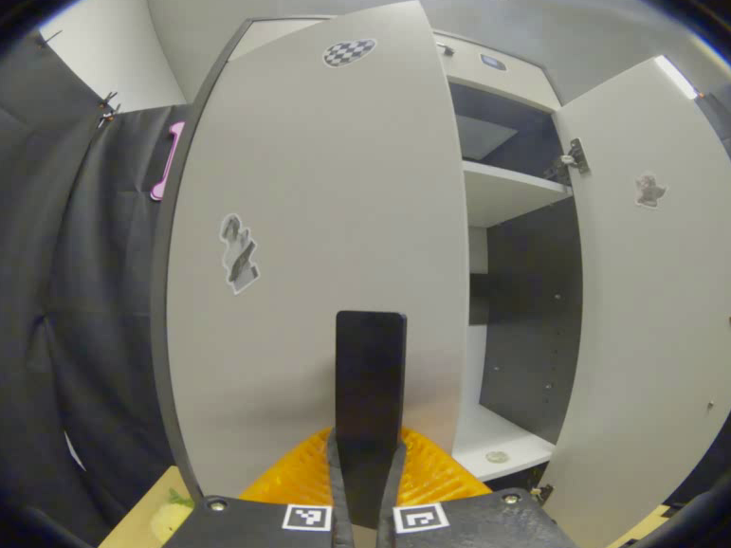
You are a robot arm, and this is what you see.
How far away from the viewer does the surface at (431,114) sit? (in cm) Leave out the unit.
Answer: 19.4
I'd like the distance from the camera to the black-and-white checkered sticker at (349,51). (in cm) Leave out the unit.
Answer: 20.3
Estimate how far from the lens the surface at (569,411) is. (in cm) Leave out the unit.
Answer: 34.8
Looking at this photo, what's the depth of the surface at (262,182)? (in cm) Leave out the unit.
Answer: 18.5
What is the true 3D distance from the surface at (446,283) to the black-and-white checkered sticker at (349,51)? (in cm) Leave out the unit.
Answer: 24.3
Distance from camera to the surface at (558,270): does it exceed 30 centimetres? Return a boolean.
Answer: true
